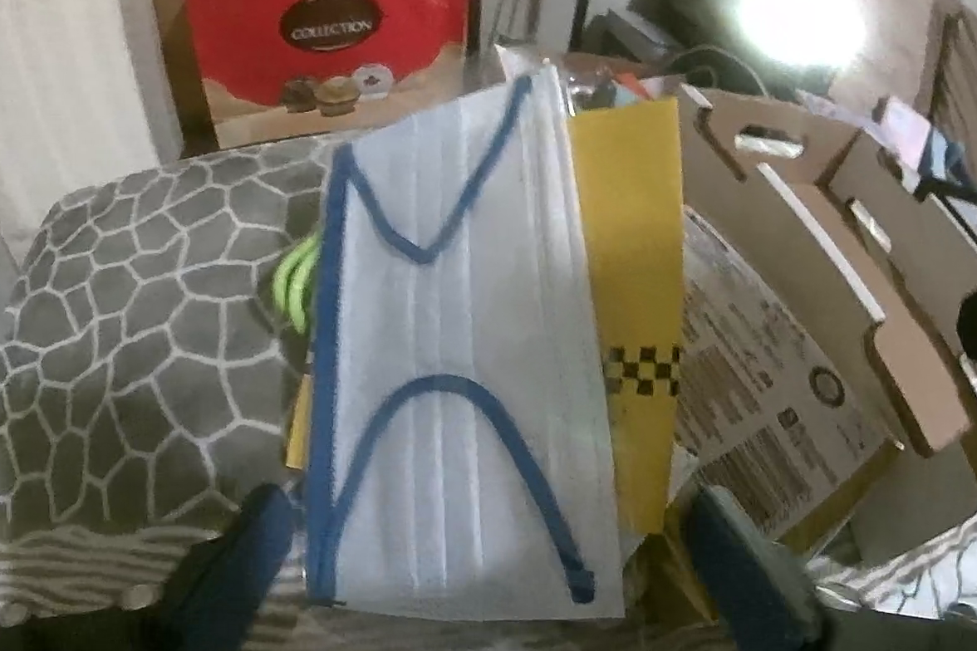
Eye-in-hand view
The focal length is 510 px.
If the yellow packet near <647, 313> were mistakenly moved to exactly where the face mask is, would it shift to the right or left?
A: left
B: right
-> A
From the camera's view, is it untrue that the yellow packet near <647, 313> is not to the left of the face mask?
A: no
B: yes
-> A
